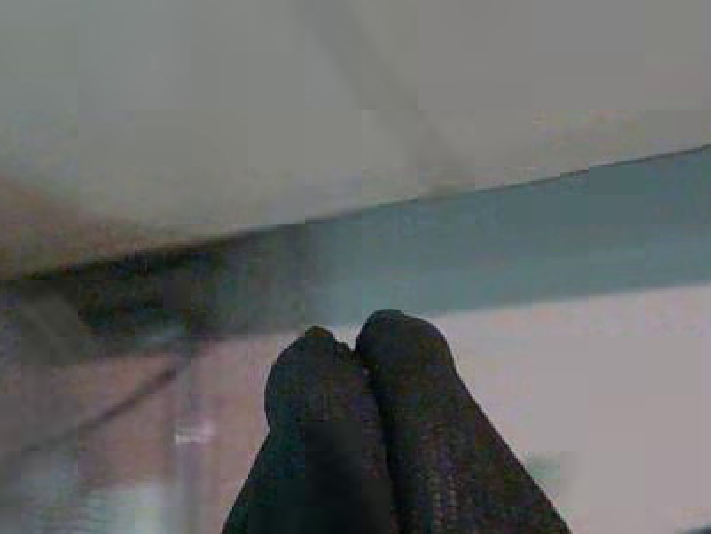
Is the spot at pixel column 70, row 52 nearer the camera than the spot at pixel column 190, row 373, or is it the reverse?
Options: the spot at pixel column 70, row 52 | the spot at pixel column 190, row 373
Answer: the spot at pixel column 70, row 52
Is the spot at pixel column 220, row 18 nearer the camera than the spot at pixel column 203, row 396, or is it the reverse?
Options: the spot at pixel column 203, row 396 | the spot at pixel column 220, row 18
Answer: the spot at pixel column 220, row 18
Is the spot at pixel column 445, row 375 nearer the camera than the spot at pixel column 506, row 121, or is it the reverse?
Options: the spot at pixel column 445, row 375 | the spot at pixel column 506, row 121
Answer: the spot at pixel column 445, row 375
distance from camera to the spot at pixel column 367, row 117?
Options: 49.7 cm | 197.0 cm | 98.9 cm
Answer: 49.7 cm
